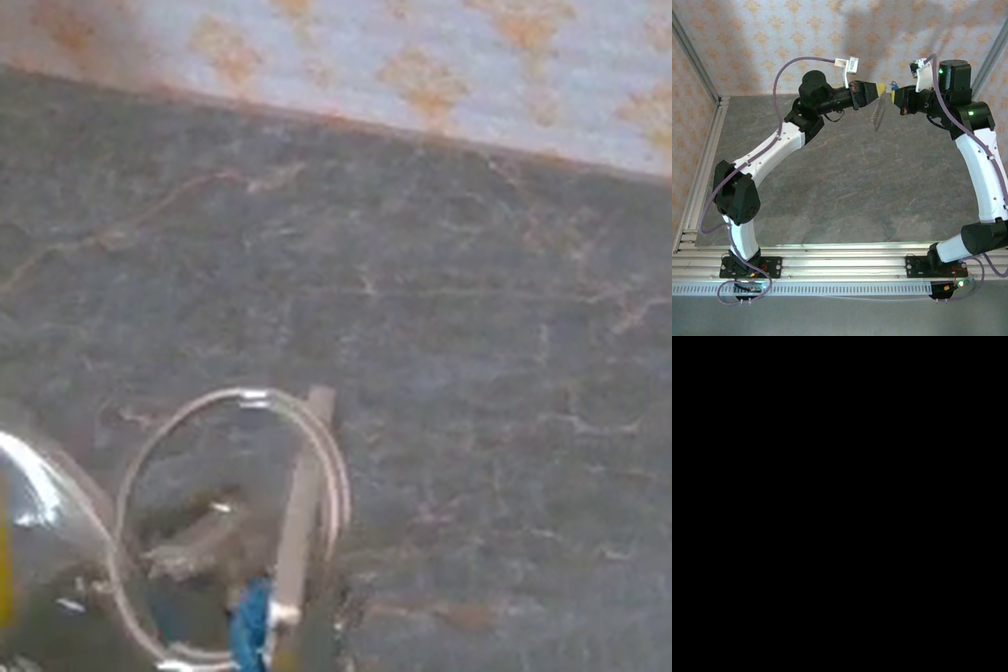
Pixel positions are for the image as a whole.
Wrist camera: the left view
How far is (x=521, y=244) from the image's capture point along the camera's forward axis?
0.639 metres

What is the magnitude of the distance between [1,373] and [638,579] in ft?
1.226

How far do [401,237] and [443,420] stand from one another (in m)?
0.124

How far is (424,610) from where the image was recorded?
53.2 cm

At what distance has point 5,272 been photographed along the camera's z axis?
2.467 feet

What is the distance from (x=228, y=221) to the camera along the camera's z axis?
28.22 inches

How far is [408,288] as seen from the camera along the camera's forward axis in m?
0.644

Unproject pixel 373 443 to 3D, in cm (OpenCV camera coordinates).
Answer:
(1.8, 5.2, 59.2)

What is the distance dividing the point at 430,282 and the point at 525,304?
0.177 ft

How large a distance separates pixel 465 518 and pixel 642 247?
167mm

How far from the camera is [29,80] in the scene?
2.853 ft

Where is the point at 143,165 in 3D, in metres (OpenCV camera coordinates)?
(-0.121, -0.107, 0.773)

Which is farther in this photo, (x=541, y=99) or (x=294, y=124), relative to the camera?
(x=294, y=124)

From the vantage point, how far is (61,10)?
2.666 ft

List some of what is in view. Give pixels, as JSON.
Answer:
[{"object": "small silver ring", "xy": [228, 478]}]

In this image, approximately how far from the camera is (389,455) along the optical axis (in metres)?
0.586
